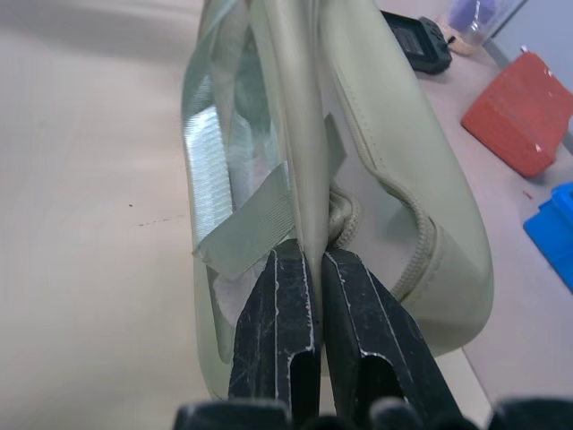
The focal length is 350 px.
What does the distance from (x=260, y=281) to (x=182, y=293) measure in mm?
164

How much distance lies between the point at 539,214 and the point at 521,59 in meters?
0.31

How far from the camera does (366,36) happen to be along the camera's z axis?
132 millimetres

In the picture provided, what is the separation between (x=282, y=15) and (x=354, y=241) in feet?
0.22

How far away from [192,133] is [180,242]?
0.264 ft

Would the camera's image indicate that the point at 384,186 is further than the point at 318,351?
Yes

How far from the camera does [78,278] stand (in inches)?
8.17

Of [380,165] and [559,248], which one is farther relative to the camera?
[559,248]

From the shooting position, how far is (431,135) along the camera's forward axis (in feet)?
0.40

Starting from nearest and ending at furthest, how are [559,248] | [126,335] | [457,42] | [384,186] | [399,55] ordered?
[384,186]
[399,55]
[126,335]
[559,248]
[457,42]

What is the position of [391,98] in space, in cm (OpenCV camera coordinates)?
(3.8, -4.1, 12.5)

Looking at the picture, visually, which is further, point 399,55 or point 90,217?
point 90,217

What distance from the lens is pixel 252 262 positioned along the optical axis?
0.12m

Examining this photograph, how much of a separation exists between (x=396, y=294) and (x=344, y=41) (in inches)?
3.60

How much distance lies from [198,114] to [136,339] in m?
0.13

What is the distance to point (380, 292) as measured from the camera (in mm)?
72

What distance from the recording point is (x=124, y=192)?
24.7cm

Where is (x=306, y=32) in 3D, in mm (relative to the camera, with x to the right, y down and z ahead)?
(7, -54, 105)

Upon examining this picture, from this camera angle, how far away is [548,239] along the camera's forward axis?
370 mm

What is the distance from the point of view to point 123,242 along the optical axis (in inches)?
8.99

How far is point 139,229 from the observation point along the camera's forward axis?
237 millimetres

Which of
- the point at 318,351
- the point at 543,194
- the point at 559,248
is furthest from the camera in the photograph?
the point at 543,194

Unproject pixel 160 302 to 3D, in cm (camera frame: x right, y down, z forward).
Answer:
(-7.5, 5.3, 21.7)
